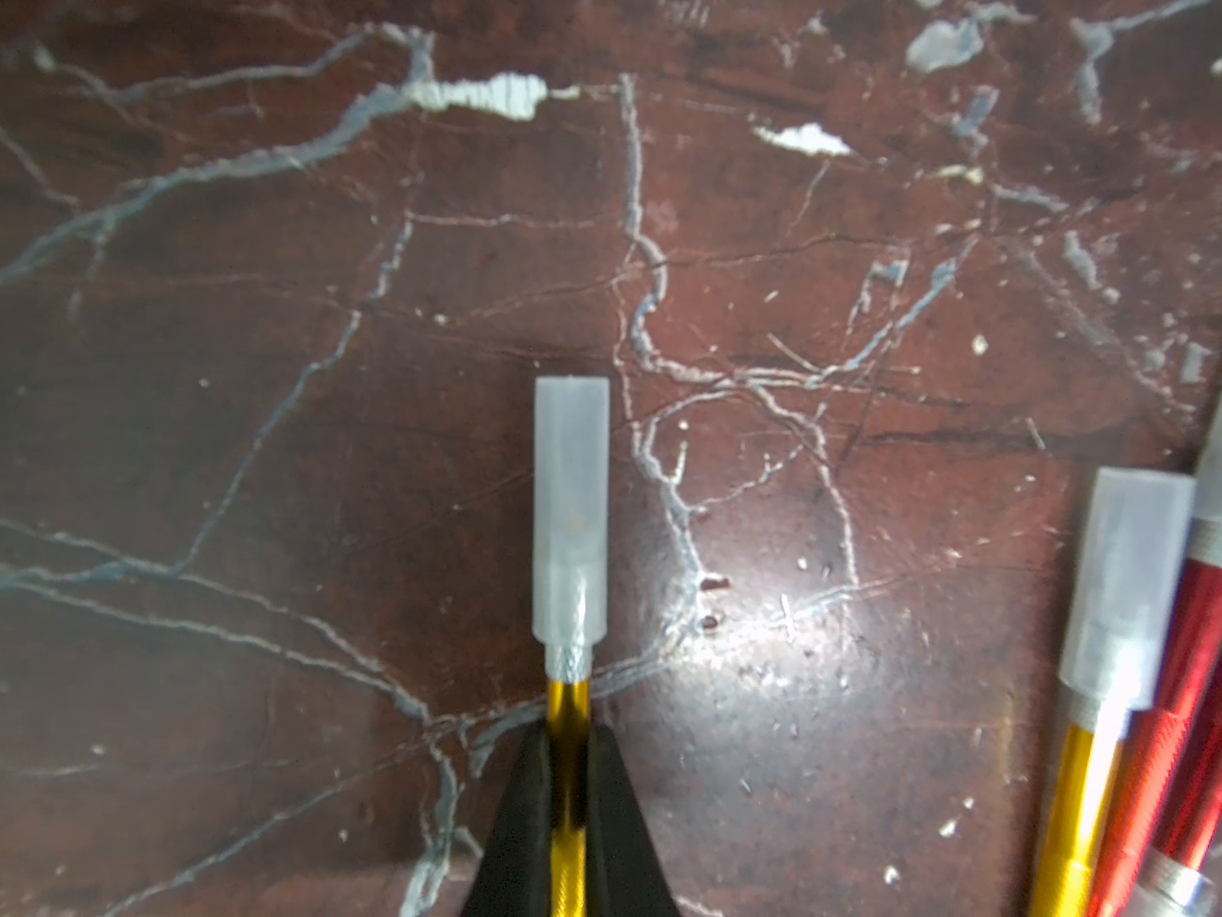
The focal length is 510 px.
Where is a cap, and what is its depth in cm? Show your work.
Pixel: (1130, 558)
Edge pixels: (1104, 705), (1146, 471)
Size in pixels = √((1146 − 1104)² + (705 − 471)²) = 238 px
True size ≈ 4.2 cm
Distance from the camera = focal length × true size / size in pixels = 510 × 4.2 / 238 = 9.0 cm
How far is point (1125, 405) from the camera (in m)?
0.10
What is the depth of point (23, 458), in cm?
8.3
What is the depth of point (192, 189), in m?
0.08
